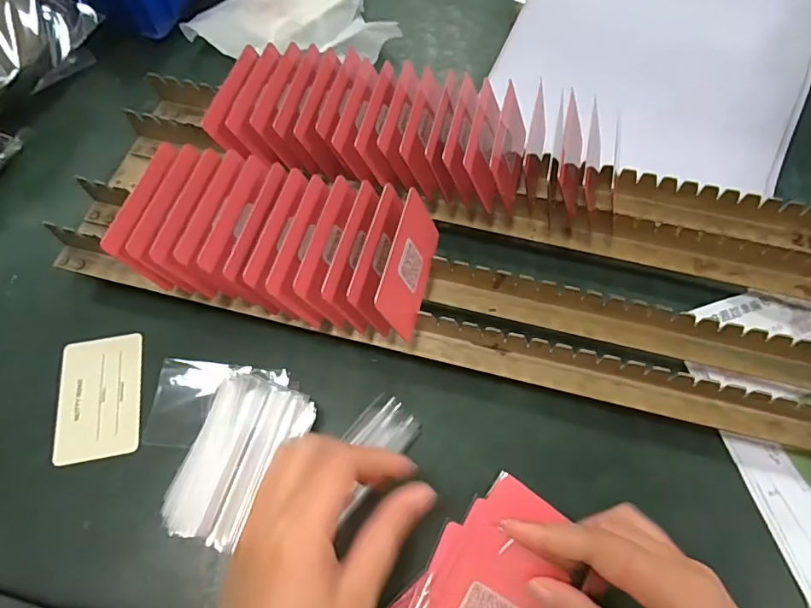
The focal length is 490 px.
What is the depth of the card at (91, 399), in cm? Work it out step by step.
Opposite edges: (99, 339), (95, 460)
True size ≈ 8.3 cm
Apparent size = √((99 - 95)² + (460 - 339)²) = 121 px
Distance = focal length × true size / apparent size = 490 × 8.3 / 121 = 33.6 cm
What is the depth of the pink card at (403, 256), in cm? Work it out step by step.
Opposite edges: (414, 189), (406, 341)
True size ≈ 9.7 cm
Apparent size = √((414 - 406)² + (341 - 189)²) = 152 px
Distance = focal length × true size / apparent size = 490 × 9.7 / 152 = 31.3 cm
